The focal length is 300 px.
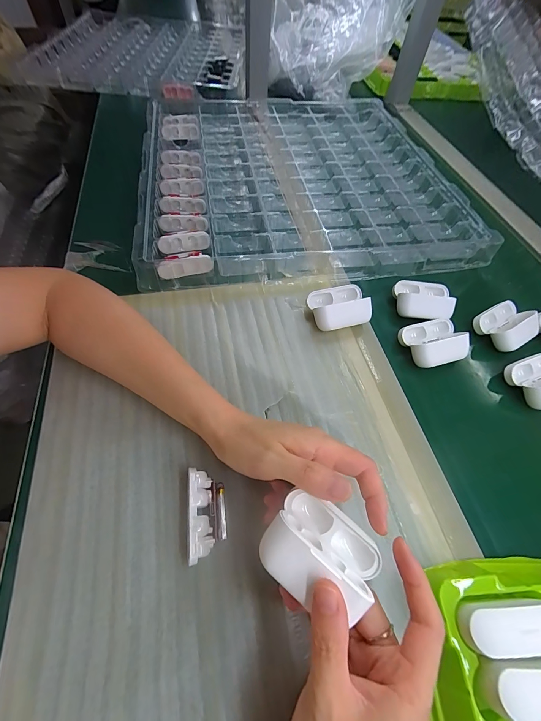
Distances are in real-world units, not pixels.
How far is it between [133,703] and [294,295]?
1.143ft

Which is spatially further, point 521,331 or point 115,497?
point 521,331

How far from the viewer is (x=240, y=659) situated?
0.608 ft

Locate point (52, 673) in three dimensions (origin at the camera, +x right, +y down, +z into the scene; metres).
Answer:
(-0.130, 0.187, 0.181)

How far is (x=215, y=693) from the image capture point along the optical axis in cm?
17.8

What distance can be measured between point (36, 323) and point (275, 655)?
11.81 inches

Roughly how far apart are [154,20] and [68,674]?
131.9 cm

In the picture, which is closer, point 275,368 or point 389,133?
point 275,368

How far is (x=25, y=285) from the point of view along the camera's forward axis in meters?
0.258

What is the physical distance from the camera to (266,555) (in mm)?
166

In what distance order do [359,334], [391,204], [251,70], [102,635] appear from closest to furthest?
[102,635]
[359,334]
[391,204]
[251,70]

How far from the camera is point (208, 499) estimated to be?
0.750ft

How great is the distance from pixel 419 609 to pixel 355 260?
353 millimetres

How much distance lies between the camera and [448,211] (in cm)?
44.4

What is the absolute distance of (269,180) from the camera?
0.493m

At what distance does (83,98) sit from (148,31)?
116.0 cm

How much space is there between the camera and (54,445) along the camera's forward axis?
254 mm

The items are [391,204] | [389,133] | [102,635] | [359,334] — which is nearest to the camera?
[102,635]

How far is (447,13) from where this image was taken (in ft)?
5.088

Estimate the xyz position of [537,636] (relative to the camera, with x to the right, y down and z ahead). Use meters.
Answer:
(0.151, 0.157, 0.172)

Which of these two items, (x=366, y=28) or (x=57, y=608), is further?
(x=366, y=28)

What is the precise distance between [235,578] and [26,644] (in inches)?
5.20

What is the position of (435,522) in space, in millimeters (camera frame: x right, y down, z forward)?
(131, 129, 240)
